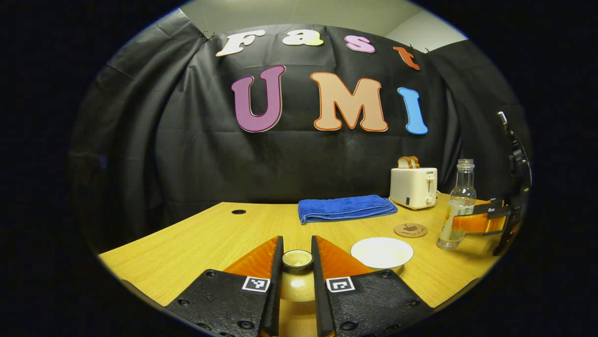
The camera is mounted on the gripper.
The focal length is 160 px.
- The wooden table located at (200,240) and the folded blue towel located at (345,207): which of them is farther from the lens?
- the folded blue towel
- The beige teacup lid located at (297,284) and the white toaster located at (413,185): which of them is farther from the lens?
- the white toaster
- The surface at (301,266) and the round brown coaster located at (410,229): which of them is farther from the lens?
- the round brown coaster located at (410,229)
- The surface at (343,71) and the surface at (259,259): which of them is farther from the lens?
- the surface at (343,71)
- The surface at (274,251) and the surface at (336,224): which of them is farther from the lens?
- the surface at (336,224)
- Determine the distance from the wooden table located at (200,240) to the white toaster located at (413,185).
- approx. 24.9 inches
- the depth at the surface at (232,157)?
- approx. 25.2 inches
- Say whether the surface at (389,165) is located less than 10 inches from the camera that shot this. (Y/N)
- N
